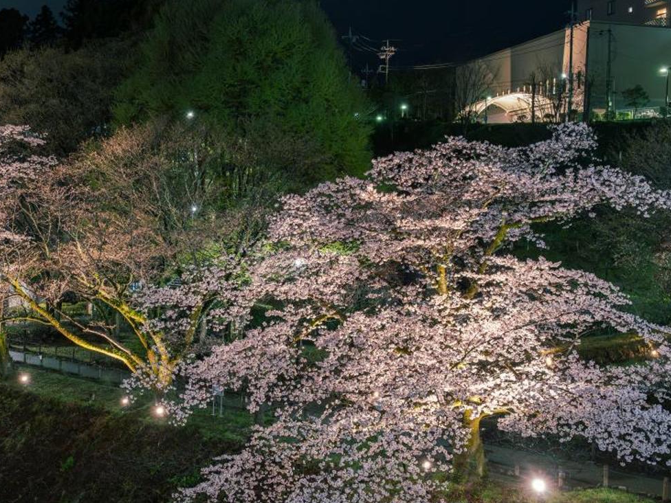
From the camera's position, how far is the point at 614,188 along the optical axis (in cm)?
1289

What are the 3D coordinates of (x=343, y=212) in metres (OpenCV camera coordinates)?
(0.11, -0.77, 14.24)

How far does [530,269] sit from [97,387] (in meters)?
12.3

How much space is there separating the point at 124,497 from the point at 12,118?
21319 mm

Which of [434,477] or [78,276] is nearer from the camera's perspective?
[434,477]

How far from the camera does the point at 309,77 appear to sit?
25.7 m

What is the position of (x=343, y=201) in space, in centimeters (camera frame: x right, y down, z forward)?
(11, -97, 1409)

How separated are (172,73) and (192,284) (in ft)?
42.2

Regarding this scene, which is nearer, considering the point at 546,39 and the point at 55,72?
the point at 55,72

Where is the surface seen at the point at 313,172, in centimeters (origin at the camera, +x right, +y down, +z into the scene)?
(-75, -251, 2299)

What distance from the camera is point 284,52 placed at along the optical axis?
25.3 metres

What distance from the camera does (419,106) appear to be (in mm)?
50364

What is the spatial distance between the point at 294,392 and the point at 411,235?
3555mm

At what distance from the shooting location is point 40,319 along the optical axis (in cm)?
1789

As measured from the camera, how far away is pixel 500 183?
12989mm

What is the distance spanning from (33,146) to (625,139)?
27876 mm

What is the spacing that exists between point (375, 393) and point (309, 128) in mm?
15156

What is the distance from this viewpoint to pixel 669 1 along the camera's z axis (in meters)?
56.6

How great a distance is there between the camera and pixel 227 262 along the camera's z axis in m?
16.8

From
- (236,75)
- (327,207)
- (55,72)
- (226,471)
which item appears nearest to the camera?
(226,471)

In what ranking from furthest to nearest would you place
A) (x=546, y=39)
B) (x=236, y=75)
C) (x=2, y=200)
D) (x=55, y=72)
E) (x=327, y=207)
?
(x=546, y=39) → (x=55, y=72) → (x=236, y=75) → (x=2, y=200) → (x=327, y=207)

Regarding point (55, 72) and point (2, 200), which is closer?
point (2, 200)

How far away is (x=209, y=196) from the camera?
18866mm
